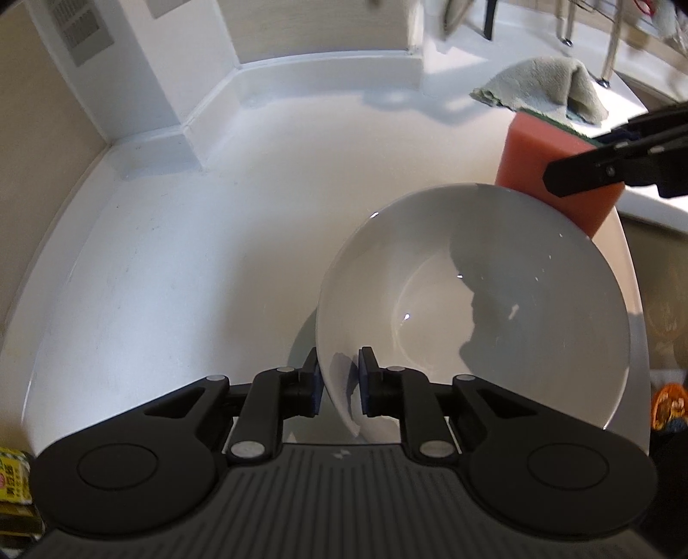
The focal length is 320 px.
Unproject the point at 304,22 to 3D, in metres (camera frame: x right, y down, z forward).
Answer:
(-0.051, -0.300, 0.276)

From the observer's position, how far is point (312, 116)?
1.092 feet

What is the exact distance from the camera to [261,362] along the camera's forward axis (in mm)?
197

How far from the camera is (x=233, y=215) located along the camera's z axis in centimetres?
26.8

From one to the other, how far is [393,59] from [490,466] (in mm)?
388

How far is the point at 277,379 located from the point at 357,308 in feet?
0.256

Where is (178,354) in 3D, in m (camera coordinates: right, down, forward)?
(-0.126, 0.054, 0.207)

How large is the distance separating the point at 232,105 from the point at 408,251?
329mm

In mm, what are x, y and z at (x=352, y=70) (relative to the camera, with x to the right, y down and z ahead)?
(5, -253, 322)

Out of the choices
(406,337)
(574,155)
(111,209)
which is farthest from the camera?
(111,209)

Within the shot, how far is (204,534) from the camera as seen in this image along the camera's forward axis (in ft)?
0.113

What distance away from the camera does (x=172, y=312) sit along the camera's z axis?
0.225 metres

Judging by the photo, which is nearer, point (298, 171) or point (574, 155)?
point (574, 155)

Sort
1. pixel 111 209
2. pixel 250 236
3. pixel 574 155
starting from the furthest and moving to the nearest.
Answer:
pixel 111 209, pixel 250 236, pixel 574 155

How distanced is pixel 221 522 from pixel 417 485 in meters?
0.035

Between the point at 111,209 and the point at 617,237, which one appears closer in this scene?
the point at 617,237

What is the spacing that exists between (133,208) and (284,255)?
228 millimetres

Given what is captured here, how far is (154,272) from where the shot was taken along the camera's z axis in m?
0.250

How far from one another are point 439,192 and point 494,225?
0.038 m

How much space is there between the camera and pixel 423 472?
5.2 cm

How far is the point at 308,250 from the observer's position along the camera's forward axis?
0.236 m

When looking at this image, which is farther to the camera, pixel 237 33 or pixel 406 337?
pixel 237 33

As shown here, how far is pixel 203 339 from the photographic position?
210mm
